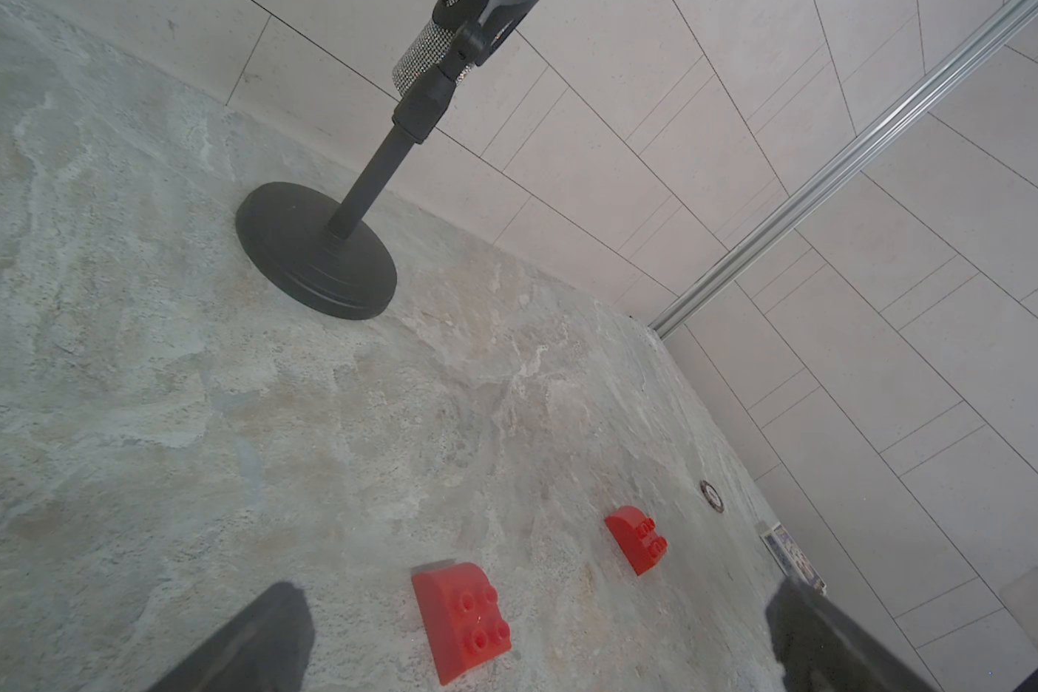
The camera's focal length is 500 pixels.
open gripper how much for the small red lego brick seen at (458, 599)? Around 3.3 cm across.
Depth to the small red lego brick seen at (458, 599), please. I'd say 23.0 cm.
